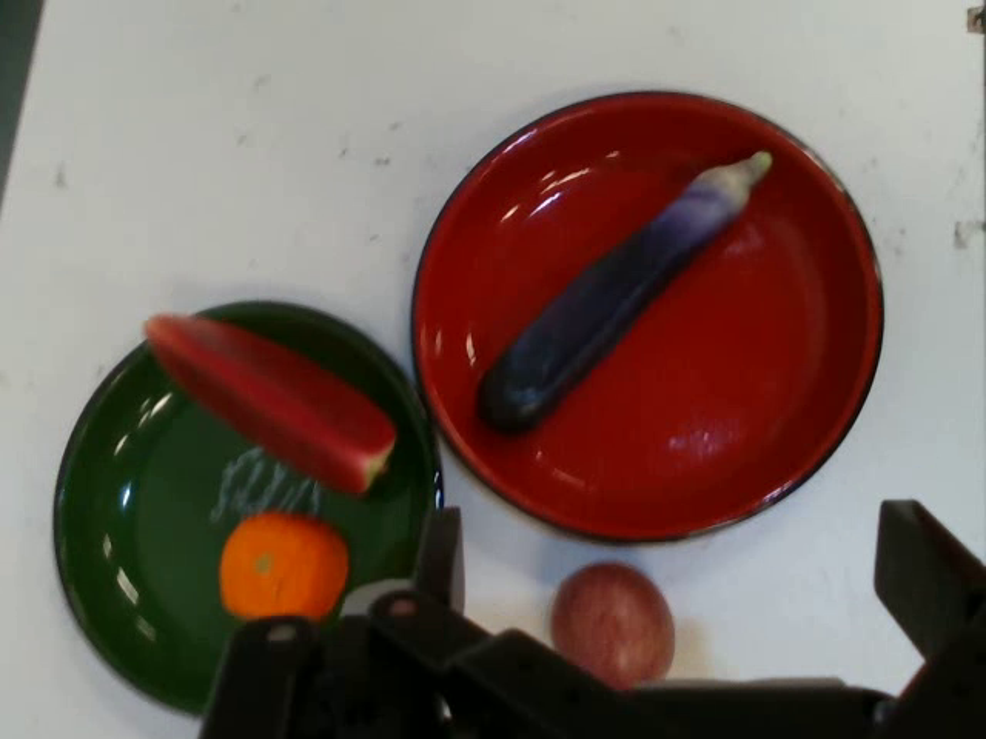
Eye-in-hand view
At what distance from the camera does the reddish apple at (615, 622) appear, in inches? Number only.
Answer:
17.3
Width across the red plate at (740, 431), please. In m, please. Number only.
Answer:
0.243
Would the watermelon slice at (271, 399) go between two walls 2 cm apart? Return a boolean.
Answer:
False
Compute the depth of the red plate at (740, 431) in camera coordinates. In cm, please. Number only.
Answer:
50.0
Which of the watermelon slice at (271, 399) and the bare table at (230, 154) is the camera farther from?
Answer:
bare table
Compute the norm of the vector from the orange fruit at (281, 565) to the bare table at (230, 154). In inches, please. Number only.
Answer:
10.7
